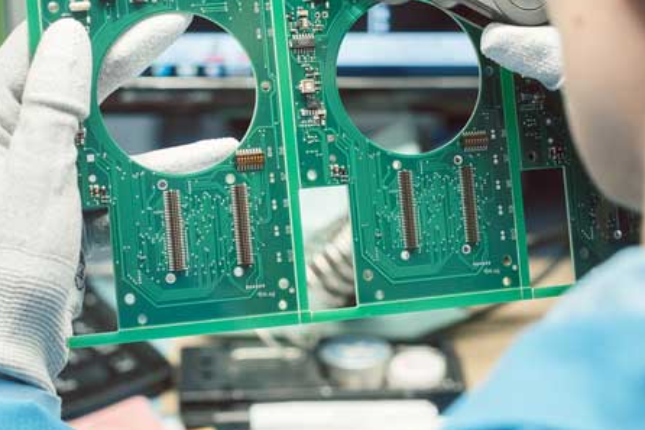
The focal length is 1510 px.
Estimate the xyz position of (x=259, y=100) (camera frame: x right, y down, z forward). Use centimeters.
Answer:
(-4, -7, 89)

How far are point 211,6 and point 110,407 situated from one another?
1.17 feet

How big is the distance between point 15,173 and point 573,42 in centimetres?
34

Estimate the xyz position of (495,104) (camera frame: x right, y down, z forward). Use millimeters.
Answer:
(104, -66, 905)

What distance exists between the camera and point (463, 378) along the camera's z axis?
115cm

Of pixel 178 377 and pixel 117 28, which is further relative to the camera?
pixel 178 377

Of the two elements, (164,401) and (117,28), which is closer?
(117,28)

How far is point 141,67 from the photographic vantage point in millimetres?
882

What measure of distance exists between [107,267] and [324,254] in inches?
5.4

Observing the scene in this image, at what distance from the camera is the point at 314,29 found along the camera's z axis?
2.94 feet

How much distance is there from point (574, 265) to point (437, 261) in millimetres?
86

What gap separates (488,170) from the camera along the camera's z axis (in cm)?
91

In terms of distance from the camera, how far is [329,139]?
0.90 meters

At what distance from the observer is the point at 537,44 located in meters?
0.87

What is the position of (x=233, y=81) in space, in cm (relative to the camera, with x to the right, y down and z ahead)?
(-7, -11, 120)

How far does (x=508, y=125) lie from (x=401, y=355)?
311mm

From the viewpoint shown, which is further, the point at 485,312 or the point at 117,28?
the point at 485,312

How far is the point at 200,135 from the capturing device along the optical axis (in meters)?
1.37

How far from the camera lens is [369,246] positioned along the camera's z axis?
909 millimetres

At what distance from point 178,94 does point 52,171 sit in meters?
0.40

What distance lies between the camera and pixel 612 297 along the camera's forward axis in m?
0.56
